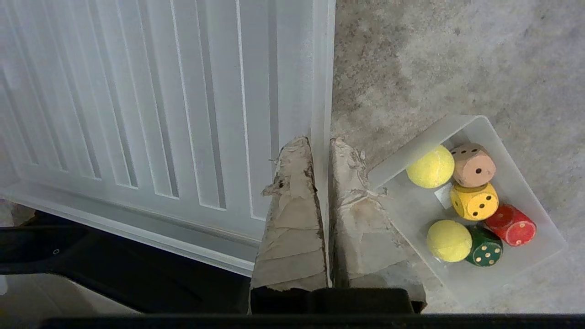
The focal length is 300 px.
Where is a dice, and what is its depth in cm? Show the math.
Pixel: (473, 201)
Edges: (474, 188), (474, 221)
Size in the image = 221 - 188 = 33 px
Physical size ~ 4.9 cm
Distance = focal length * physical size / size in the image = 300 * 4.9 / 33 = 44.5 cm
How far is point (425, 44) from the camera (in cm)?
40.2
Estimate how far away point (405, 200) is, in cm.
47.5
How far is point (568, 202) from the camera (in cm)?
46.3
